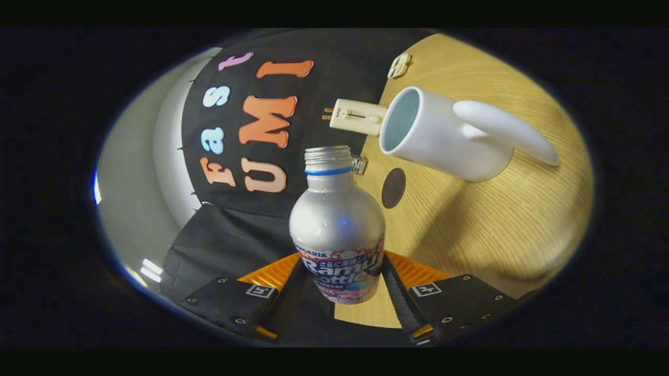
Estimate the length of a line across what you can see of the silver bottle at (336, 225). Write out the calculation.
True size ≈ 6.2 cm
Edge pixels: (289, 225), (384, 225)
Size in pixels = 384 − 289 = 95 px
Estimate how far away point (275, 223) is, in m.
1.31
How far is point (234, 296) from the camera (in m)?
0.06
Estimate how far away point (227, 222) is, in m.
1.23
